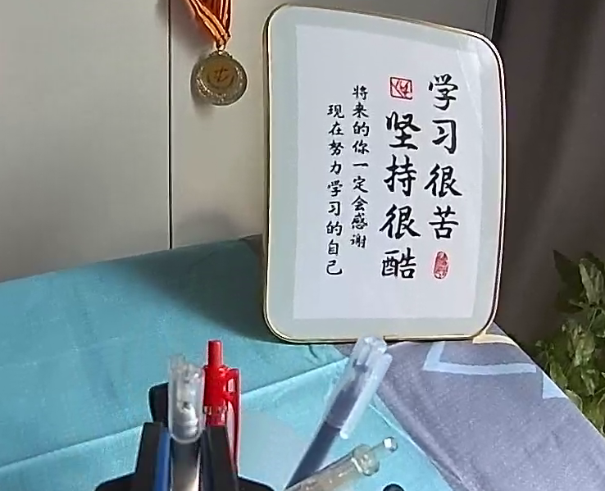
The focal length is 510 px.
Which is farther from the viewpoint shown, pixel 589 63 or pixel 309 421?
pixel 589 63

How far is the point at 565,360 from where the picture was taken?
21.11 inches

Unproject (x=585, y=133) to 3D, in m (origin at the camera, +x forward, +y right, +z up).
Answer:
(0.709, 0.465, 0.191)

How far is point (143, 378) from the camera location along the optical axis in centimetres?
30.5

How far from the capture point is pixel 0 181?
20.02 inches

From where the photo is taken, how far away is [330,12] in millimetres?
340

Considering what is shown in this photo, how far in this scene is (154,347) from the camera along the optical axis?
0.331m

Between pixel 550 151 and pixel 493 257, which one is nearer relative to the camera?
pixel 493 257

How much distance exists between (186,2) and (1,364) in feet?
1.397

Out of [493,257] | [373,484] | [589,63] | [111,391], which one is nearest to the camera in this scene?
[373,484]

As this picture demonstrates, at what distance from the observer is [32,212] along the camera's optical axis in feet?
1.801

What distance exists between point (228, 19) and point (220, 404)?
509mm

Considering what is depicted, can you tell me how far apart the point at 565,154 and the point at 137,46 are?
66.7 cm

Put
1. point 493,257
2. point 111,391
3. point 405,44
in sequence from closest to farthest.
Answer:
point 111,391, point 405,44, point 493,257

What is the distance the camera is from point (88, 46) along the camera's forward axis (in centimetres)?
49.4

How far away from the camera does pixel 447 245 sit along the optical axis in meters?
0.378

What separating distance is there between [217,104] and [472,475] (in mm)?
501

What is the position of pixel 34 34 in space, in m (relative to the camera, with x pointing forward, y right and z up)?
(0.455, -0.273, 0.240)

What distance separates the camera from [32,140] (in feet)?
1.669

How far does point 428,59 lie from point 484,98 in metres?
0.055

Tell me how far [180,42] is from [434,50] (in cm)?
31.7

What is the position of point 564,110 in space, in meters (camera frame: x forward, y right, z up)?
(0.740, 0.445, 0.233)

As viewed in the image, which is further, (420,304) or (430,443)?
(420,304)
